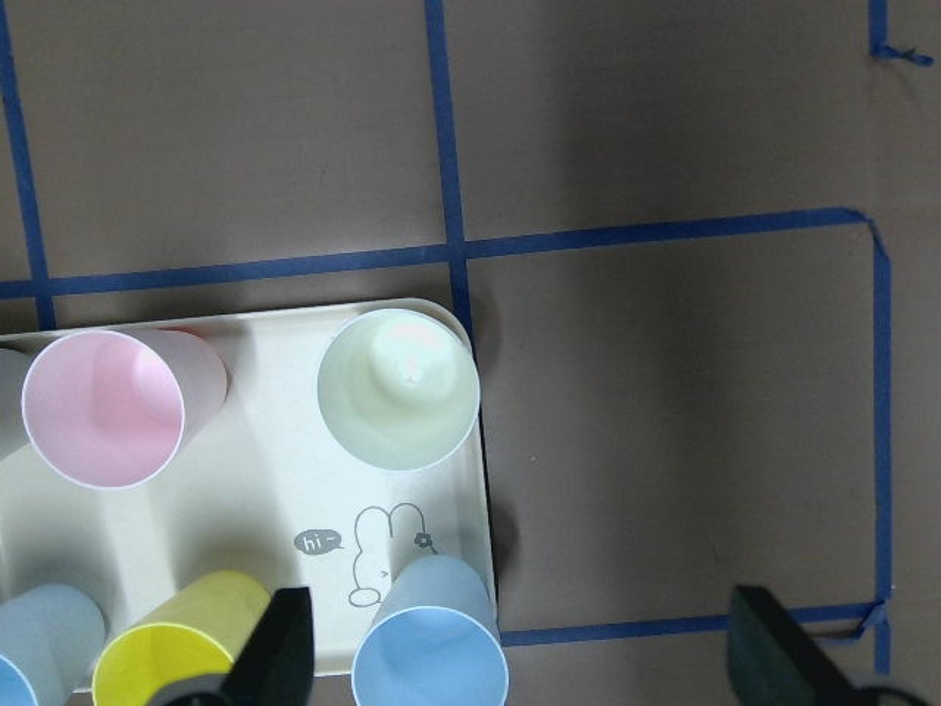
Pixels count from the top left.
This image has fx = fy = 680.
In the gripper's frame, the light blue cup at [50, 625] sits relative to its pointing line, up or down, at 11.0 cm down.
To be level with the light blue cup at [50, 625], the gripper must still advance 19.6 cm.
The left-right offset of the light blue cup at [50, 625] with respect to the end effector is 24.2 cm to the left.
